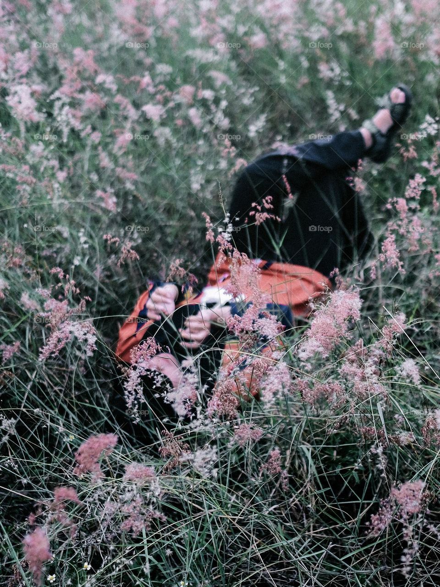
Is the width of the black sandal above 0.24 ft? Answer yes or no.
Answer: yes
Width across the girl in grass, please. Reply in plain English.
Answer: The width of the girl in grass is 1.2 ft.
